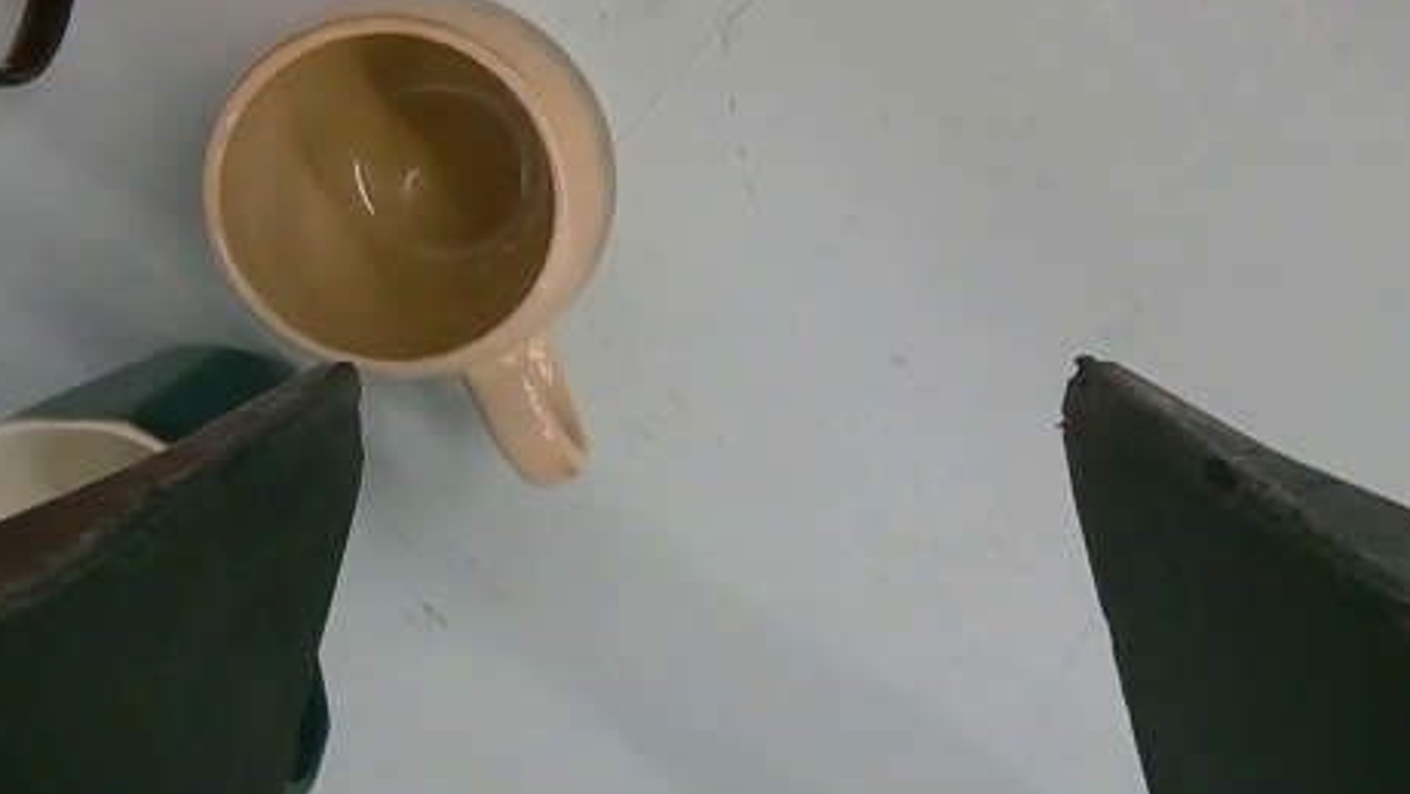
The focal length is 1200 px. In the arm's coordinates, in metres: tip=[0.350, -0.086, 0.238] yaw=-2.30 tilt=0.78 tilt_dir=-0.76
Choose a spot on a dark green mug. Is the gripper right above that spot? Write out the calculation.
Dark green mug: at (108, 424)
Where the gripper would land: (704, 233)
Error right in the picture ≈ -0.131 m
Error up in the picture ≈ -0.031 m
Picture right, in the arm's axes = (cos(yaw), sin(yaw)) = (cos(-2.30), sin(-2.30)) = (-0.666, -0.746)
Picture up, in the arm's axes = (-sin(yaw), cos(yaw)) = (0.746, -0.666)
Move = error right × picture right + error up × picture up = -0.131 × (-0.666, -0.746) + (-0.031) × (0.746, -0.666) = (0.064, 0.118) m
New position = tip + move = (0.350, -0.086) + (0.064, 0.118) = (0.414, 0.032) m
Length of the move = √(0.064² + 0.118²) = 0.134 m
Lined up (within 0.02 m)? 0.134 ≥ 0.02, so no
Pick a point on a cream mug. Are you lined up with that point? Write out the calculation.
Cream mug: at (415, 154)
Where the gripper would land: (704, 233)
Error right in the picture ≈ -0.086 m
Error up in the picture ≈ 0.025 m
Picture right, in the arm's axes = (cos(yaw), sin(yaw)) = (cos(-2.30), sin(-2.30)) = (-0.666, -0.746)
Picture up, in the arm's axes = (-sin(yaw), cos(yaw)) = (0.746, -0.666)
Move = error right × picture right + error up × picture up = -0.086 × (-0.666, -0.746) + 0.025 × (0.746, -0.666) = (0.076, 0.048) m
New position = tip + move = (0.350, -0.086) + (0.076, 0.048) = (0.426, -0.038) m
Length of the move = √(0.076² + 0.048²) = 0.090 m
Lined up (within 0.02 m)? 0.090 ≥ 0.02, so no
